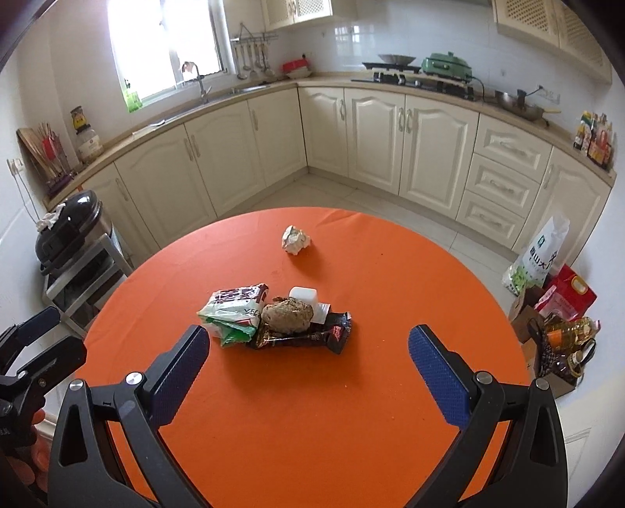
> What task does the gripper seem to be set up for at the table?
Clearing rubbish off the table
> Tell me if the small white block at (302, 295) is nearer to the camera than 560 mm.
yep
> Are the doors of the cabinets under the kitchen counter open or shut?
The cabinet doors under the counter are shut.
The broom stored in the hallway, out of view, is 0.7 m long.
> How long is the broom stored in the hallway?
The broom is 0.7 m long.
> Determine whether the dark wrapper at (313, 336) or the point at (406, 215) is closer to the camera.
dark wrapper at (313, 336)
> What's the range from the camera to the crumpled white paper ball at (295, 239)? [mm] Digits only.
287
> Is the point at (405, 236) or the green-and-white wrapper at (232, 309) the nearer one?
green-and-white wrapper at (232, 309)
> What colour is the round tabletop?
The round tabletop is orange.
